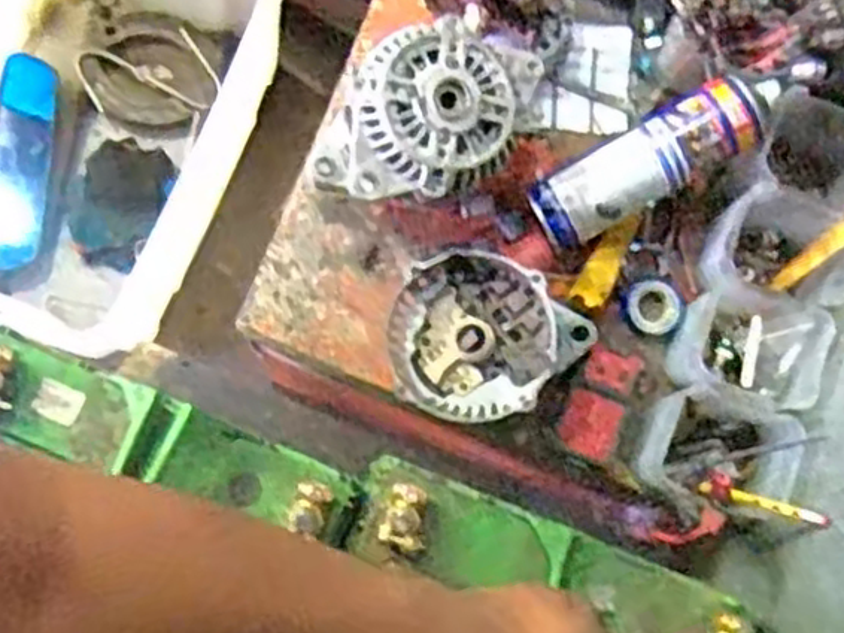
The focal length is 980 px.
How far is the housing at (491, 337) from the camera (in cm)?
82.8
